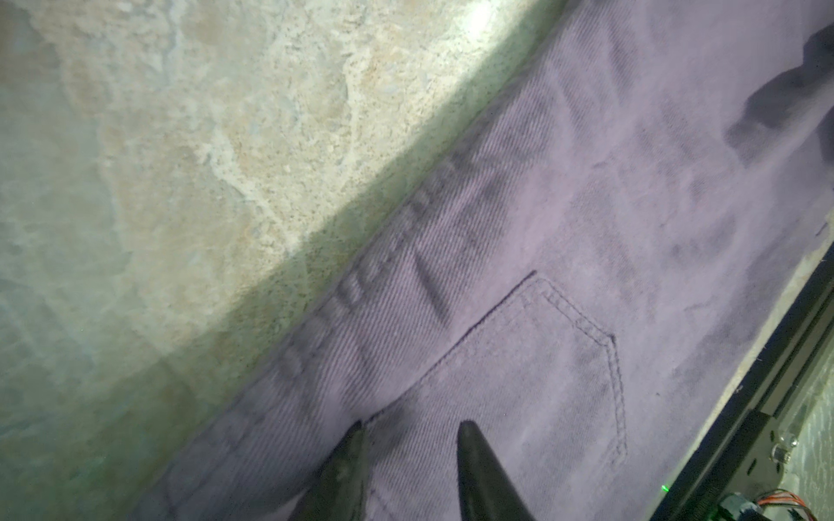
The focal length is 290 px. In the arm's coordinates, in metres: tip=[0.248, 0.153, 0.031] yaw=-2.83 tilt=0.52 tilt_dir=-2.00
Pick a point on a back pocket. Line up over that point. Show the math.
Back pocket: at (542, 361)
Spot straight below the gripper: (405, 415)
Error right in the image ≈ 0.063 m
Error up in the image ≈ 0.008 m
Image right, in the arm's axes = (cos(yaw), sin(yaw)) = (cos(-2.83), sin(-2.83)) = (-0.952, -0.307)
Image up, in the arm's axes = (-sin(yaw), cos(yaw)) = (0.307, -0.952)
Move = error right × image right + error up × image up = 0.063 × (-0.952, -0.307) + 0.008 × (0.307, -0.952) = (-0.058, -0.027) m
Goal = tip + move = (0.248, 0.153) + (-0.058, -0.027) = (0.190, 0.126) m
Length of the move = √((-0.058)² + (-0.027)²) = 0.064 m
Lined up before moving (within 0.02 m)? 0.064 ≥ 0.02, so no
